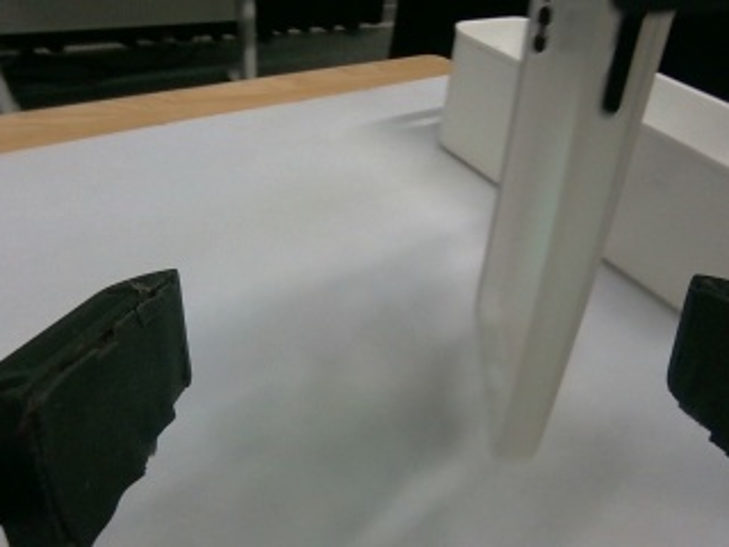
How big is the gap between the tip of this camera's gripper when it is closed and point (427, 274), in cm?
18.6

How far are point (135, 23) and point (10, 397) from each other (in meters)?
1.80

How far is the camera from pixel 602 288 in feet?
1.01

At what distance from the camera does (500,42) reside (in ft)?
1.27

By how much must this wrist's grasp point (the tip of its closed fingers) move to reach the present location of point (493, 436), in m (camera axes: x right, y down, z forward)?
(0.045, 0.067, 0.110)

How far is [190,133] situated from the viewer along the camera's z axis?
383 mm

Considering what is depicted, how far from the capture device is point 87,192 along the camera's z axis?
314 millimetres

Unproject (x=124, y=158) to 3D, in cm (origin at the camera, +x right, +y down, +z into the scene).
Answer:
(-16.6, -8.0, 34.7)

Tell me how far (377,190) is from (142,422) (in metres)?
0.30

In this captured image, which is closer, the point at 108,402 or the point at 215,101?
the point at 108,402

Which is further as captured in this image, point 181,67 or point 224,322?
point 181,67

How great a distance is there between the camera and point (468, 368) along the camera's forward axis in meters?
0.25

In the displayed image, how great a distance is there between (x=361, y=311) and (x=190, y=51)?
2127mm

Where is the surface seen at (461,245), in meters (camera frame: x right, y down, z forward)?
(0.064, -0.019, 0.323)

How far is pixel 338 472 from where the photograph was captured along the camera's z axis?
0.663ft

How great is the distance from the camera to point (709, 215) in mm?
261

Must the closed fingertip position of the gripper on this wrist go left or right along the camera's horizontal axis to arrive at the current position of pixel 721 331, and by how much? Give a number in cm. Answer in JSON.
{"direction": "right", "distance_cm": 4.4}

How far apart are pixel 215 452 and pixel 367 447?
0.205 feet

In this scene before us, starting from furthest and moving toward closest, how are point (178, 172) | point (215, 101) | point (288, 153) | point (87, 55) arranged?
point (87, 55), point (215, 101), point (288, 153), point (178, 172)

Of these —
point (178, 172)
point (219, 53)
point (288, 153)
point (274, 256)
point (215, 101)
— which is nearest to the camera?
point (274, 256)

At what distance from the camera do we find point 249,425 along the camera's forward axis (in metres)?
0.21

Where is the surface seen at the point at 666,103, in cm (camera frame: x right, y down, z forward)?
(21.4, -12.0, 34.0)

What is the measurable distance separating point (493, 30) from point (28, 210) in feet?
1.13

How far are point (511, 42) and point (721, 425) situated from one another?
38.6cm

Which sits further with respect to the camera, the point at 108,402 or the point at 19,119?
the point at 19,119

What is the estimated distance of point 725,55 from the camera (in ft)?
2.42

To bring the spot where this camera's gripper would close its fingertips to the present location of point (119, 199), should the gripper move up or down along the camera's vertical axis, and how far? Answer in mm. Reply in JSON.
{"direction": "up", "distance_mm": 54}
